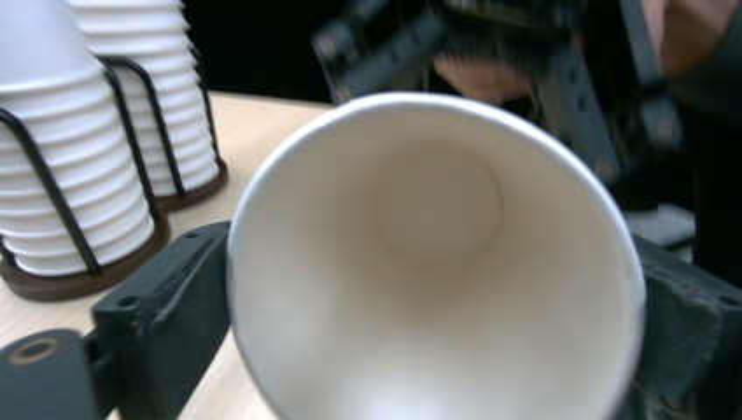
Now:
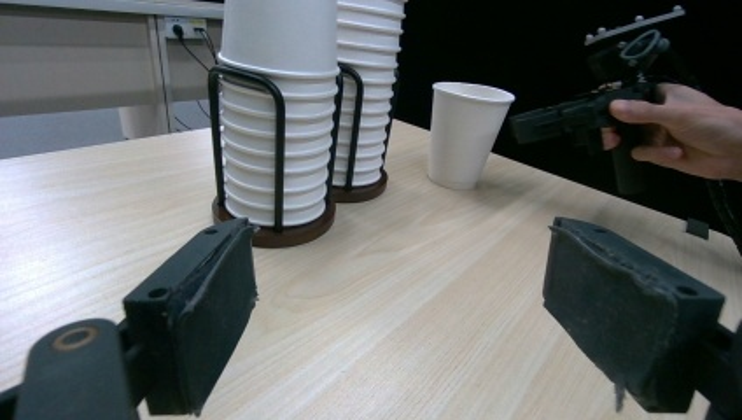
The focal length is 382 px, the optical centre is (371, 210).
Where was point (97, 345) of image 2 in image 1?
on the gripper
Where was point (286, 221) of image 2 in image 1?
[102, 258]
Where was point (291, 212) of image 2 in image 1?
[104, 247]
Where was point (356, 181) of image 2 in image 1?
[188, 183]
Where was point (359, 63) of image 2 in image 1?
[136, 52]
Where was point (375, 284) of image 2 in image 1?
hidden
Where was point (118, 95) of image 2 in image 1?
out of view
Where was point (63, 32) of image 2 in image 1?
out of view
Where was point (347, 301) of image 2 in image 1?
hidden
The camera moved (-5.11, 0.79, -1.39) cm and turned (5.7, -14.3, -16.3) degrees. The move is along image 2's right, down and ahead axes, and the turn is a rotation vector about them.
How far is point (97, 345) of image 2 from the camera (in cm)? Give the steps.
In image 1: it moves with the camera, so can't triangulate
Depth by eye ~ 5.7 cm
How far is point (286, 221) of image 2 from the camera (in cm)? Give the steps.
In image 1: (102, 258)
Lens distortion: small
Without the rotation = (102, 258) rotated by (-5.7, 14.3, 16.3) degrees = (216, 232)
Shift in x = 216 - 286 = -70 px
Pixels from centre = 216 - 371 = -155 px
Depth = (focal length * move right - pixels from centre * move ahead) / shift = (382 * (-5.11) - (-155) * (-1.39)) / (-70) = (-1952.02 - 215.45) / (-70) = -2167.47 / (-70) = 31.0 cm
